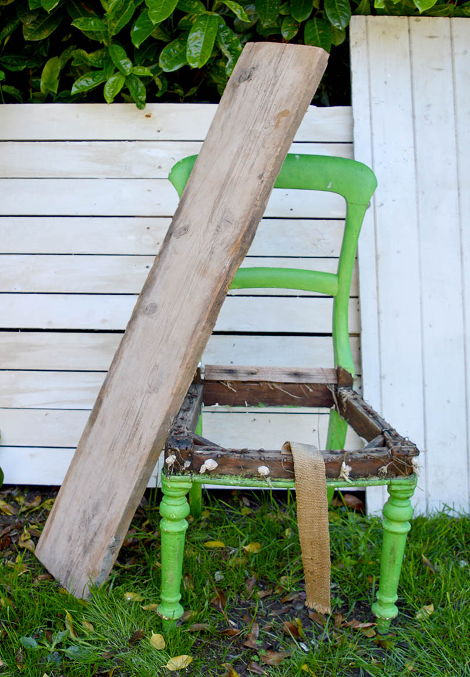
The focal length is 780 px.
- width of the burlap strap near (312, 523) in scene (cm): 5.0
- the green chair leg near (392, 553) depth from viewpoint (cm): 141.3
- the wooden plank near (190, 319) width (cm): 15.3
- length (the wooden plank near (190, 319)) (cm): 113.1
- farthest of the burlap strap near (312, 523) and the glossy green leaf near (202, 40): glossy green leaf
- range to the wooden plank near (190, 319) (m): 1.468
